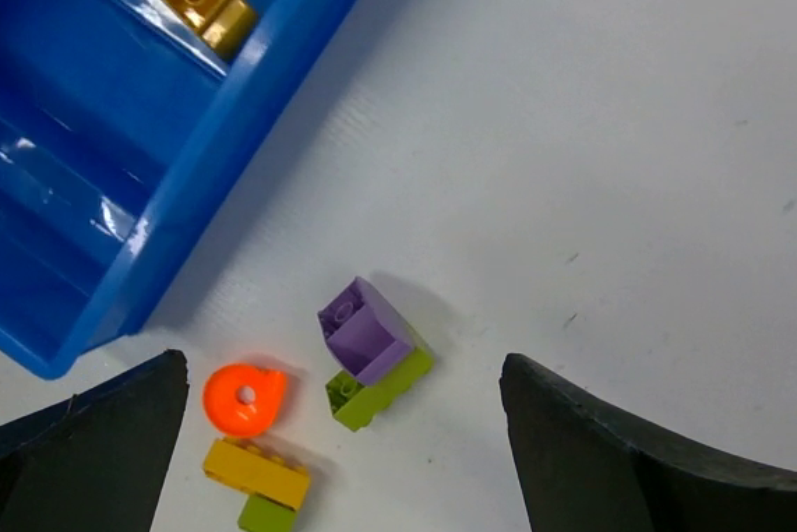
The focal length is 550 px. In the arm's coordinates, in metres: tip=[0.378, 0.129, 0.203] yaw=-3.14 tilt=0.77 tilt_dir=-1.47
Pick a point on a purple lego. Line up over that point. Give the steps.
Purple lego: at (367, 334)
Going straight down, the gripper lands at: (385, 294)
Offset right in the picture ≈ -0.007 m
Offset up in the picture ≈ -0.017 m
Picture right, in the arm's axes = (cos(yaw), sin(yaw)) = (cos(-3.14), sin(-3.14)) = (-1.000, -0.002)
Picture up, in the arm's axes = (-sin(yaw), cos(yaw)) = (0.002, -1.000)
Move = offset right × picture right + offset up × picture up = -0.007 × (-1.000, -0.002) + (-0.017) × (0.002, -1.000) = (0.007, 0.017) m
Goal = tip + move = (0.378, 0.129) + (0.007, 0.017) = (0.385, 0.146) m
Distance to move = √(0.007² + 0.017²) = 0.018 m
Lined up before moving (within 0.02 m)? 0.018 < 0.02, so yes
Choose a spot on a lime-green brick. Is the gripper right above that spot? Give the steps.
Lime-green brick: at (264, 518)
Going straight down, the gripper lands at: (385, 294)
Offset right in the picture ≈ -0.072 m
Offset up in the picture ≈ -0.138 m
Picture right, in the arm's axes = (cos(yaw), sin(yaw)) = (cos(-3.14), sin(-3.14)) = (-1.000, -0.002)
Picture up, in the arm's axes = (-sin(yaw), cos(yaw)) = (0.002, -1.000)
Move = offset right × picture right + offset up × picture up = -0.072 × (-1.000, -0.002) + (-0.138) × (0.002, -1.000) = (0.072, 0.138) m
Goal = tip + move = (0.378, 0.129) + (0.072, 0.138) = (0.450, 0.267) m
Distance to move = √(0.072² + 0.138²) = 0.156 m
Lined up (within 0.02 m)? 0.156 ≥ 0.02, so no
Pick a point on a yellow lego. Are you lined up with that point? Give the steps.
Yellow lego: at (249, 469)
Going straight down, the gripper lands at: (385, 294)
Offset right in the picture ≈ -0.082 m
Offset up in the picture ≈ -0.107 m
Picture right, in the arm's axes = (cos(yaw), sin(yaw)) = (cos(-3.14), sin(-3.14)) = (-1.000, -0.002)
Picture up, in the arm's axes = (-sin(yaw), cos(yaw)) = (0.002, -1.000)
Move = offset right × picture right + offset up × picture up = -0.082 × (-1.000, -0.002) + (-0.107) × (0.002, -1.000) = (0.082, 0.107) m
Goal = tip + move = (0.378, 0.129) + (0.082, 0.107) = (0.460, 0.236) m
Distance to move = √(0.082² + 0.107²) = 0.135 m
Lined up (within 0.02 m)? 0.135 ≥ 0.02, so no
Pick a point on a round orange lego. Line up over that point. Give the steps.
Round orange lego: at (243, 395)
Going straight down, the gripper lands at: (385, 294)
Offset right in the picture ≈ -0.093 m
Offset up in the picture ≈ -0.069 m
Picture right, in the arm's axes = (cos(yaw), sin(yaw)) = (cos(-3.14), sin(-3.14)) = (-1.000, -0.002)
Picture up, in the arm's axes = (-sin(yaw), cos(yaw)) = (0.002, -1.000)
Move = offset right × picture right + offset up × picture up = -0.093 × (-1.000, -0.002) + (-0.069) × (0.002, -1.000) = (0.093, 0.069) m
Goal = tip + move = (0.378, 0.129) + (0.093, 0.069) = (0.471, 0.198) m
Distance to move = √(0.093² + 0.069²) = 0.116 m
Lined up before moving (within 0.02 m)? 0.116 ≥ 0.02, so no
